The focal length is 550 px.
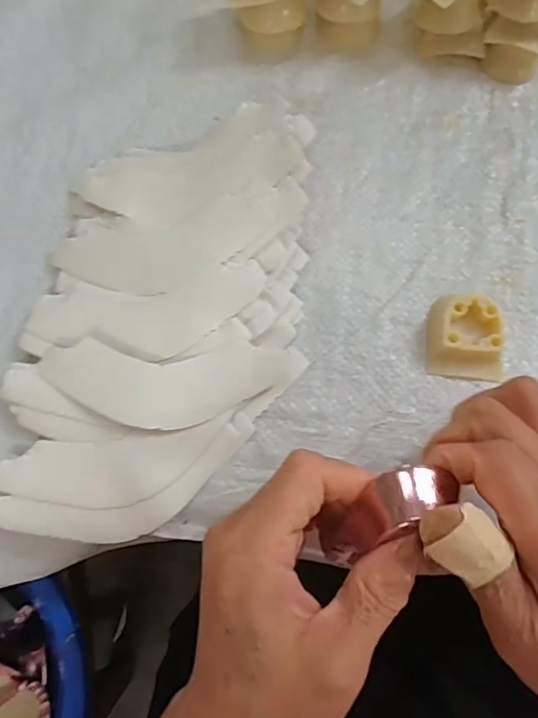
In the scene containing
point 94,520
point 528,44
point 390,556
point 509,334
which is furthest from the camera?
point 528,44

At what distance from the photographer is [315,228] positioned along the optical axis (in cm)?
30.6

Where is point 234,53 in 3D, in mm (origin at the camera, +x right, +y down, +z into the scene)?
(-21, -186, 334)

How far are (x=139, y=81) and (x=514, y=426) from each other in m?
0.288

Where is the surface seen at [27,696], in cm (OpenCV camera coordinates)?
(-15.9, 22.3, 36.3)

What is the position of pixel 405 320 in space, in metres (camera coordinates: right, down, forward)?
(0.073, -0.021, 0.292)

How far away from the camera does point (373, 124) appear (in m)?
0.324

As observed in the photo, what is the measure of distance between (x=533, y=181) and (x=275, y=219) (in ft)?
0.511

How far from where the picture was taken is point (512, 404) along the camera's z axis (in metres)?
0.207

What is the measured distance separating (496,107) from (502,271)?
106mm

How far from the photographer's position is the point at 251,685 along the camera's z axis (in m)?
0.175

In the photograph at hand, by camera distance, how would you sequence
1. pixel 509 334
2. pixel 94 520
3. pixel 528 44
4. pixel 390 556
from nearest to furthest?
pixel 390 556, pixel 94 520, pixel 509 334, pixel 528 44

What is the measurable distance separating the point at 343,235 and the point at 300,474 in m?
0.161

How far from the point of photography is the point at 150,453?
0.259m

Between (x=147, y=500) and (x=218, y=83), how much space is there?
0.244 metres

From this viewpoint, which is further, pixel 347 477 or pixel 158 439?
pixel 158 439

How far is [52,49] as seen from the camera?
335 millimetres

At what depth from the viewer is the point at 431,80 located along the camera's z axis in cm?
33.2

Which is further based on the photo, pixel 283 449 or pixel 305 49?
pixel 305 49

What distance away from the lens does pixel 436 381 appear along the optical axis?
0.283 metres

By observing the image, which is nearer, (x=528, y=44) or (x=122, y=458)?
(x=122, y=458)

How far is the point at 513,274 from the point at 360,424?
0.392 feet

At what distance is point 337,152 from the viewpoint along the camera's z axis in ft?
1.047
